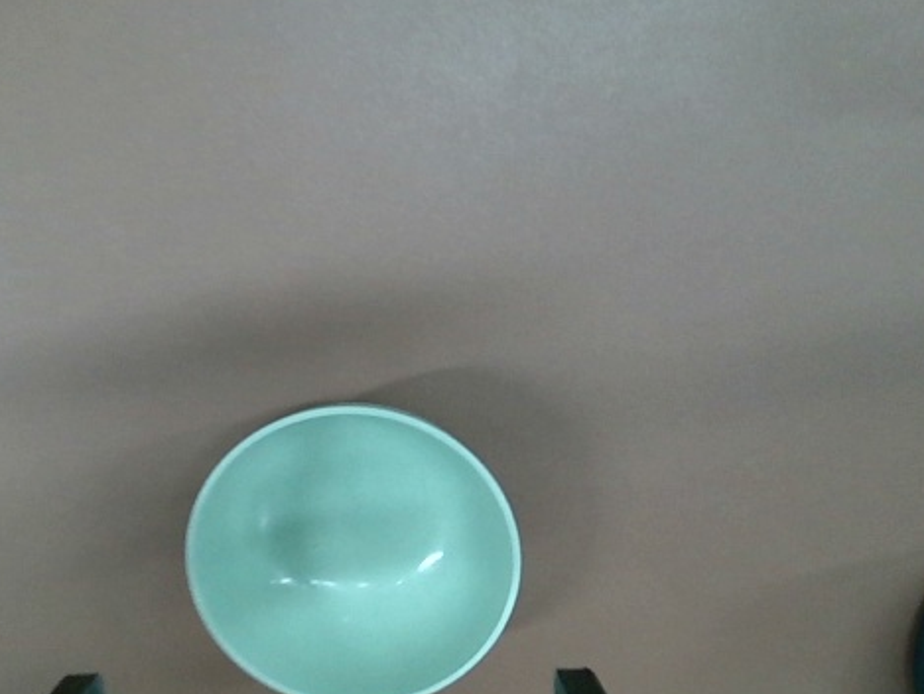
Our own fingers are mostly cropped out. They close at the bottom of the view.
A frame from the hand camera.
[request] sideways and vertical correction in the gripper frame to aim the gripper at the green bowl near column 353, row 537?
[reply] Move 0.001 meters left and 0.025 meters down.
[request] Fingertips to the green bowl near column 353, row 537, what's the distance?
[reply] I estimate 0.194 meters.
